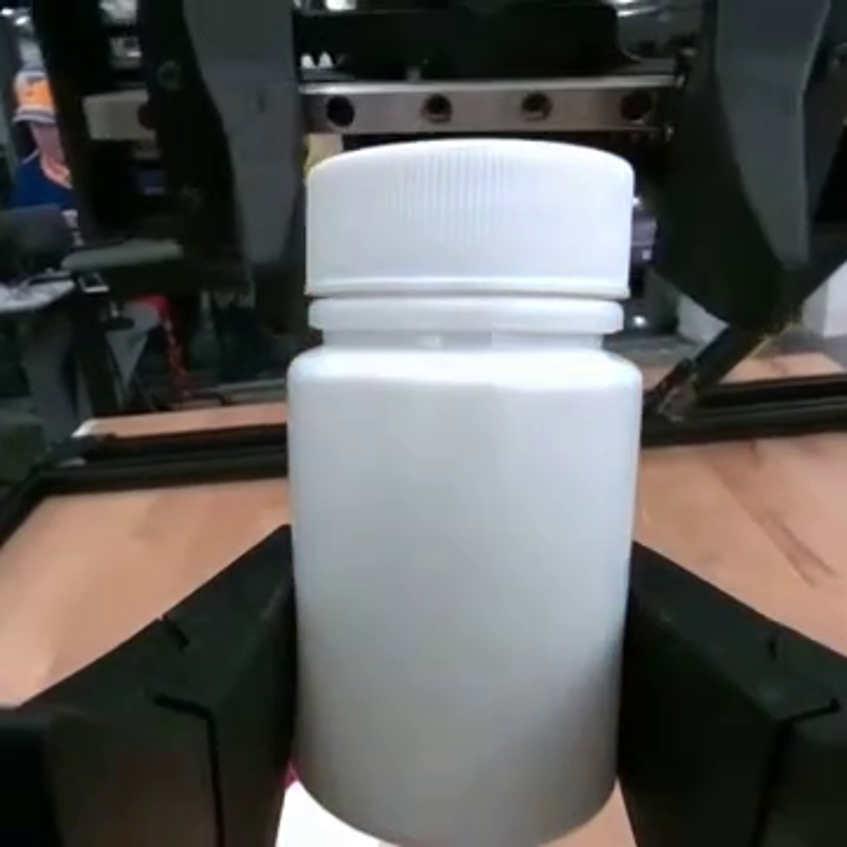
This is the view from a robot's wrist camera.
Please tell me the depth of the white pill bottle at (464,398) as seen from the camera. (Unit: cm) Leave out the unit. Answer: 7
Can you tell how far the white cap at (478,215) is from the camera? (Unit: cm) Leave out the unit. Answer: 7
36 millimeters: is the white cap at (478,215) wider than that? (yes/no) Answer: no
